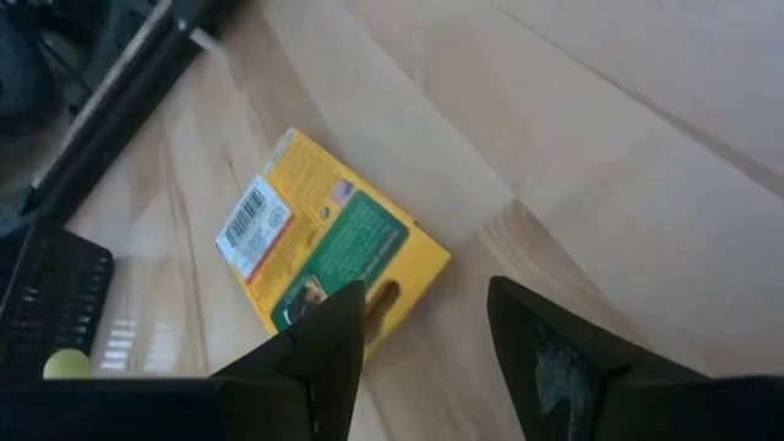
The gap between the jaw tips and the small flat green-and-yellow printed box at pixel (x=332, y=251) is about 55 mm.
